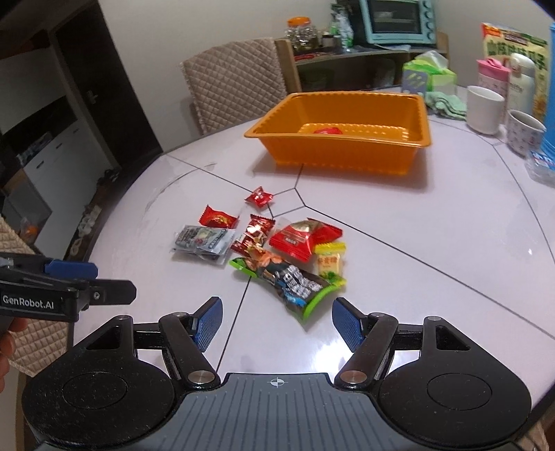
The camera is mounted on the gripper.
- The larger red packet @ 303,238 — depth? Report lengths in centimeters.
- 26cm.
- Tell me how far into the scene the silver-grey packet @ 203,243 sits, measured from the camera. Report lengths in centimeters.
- 30cm.
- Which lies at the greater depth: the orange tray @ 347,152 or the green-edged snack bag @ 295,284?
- The orange tray.
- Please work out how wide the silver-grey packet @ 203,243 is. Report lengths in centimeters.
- 4cm.
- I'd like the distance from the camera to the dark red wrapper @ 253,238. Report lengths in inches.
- 12in.
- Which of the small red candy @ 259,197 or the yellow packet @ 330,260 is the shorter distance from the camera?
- The yellow packet.
